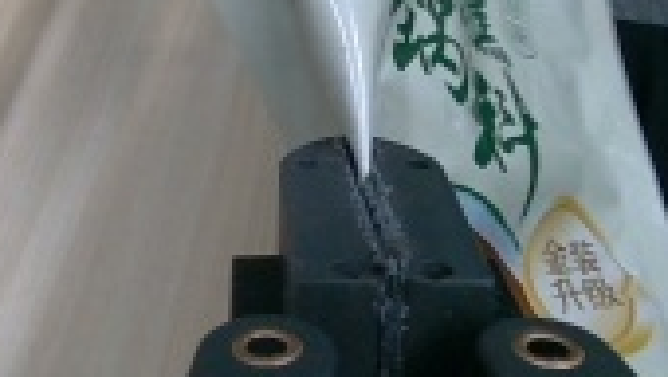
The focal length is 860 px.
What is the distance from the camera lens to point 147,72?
25.4 cm

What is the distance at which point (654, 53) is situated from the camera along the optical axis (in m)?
0.396

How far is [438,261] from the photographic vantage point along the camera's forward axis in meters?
0.082

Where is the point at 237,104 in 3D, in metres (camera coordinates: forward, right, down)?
(0.254, -0.029, -0.025)

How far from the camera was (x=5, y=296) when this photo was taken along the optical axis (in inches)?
8.17

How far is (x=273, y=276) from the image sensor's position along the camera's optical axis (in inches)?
3.48

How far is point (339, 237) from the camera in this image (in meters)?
0.086

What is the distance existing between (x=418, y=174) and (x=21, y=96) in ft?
0.569

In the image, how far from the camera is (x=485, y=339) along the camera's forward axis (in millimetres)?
76

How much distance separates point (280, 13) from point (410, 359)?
0.058m

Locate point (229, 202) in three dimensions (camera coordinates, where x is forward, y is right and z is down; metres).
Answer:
(0.235, -0.029, 0.004)

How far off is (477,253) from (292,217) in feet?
0.062

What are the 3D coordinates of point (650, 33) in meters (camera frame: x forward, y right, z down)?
(0.405, 0.147, -0.073)

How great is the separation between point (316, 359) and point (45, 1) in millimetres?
223

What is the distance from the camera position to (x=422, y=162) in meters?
0.106

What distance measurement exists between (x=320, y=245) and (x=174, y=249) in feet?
0.481

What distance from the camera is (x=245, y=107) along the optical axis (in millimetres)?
254
